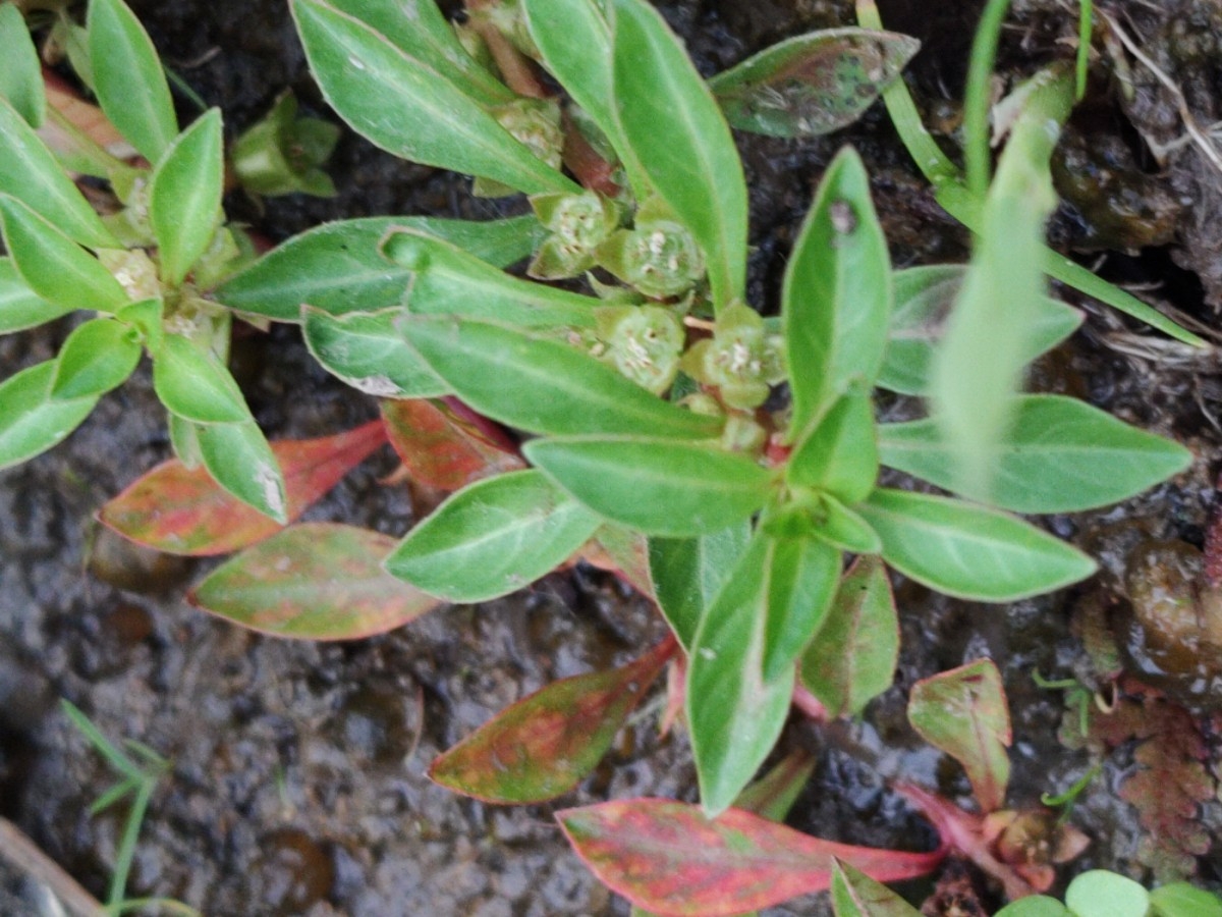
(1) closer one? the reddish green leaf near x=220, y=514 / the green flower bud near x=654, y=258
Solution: The green flower bud
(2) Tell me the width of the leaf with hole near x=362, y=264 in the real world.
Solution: Approx. 0.007 metres
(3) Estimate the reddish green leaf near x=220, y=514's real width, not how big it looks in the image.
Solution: Approx. 0.008 metres
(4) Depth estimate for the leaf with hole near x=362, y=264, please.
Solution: Approx. 0.123 metres
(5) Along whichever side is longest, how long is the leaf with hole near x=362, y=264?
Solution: Approx. 0.025 metres
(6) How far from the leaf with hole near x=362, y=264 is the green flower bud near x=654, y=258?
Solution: Approx. 0.023 metres
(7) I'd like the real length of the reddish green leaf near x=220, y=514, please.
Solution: Approx. 0.026 metres
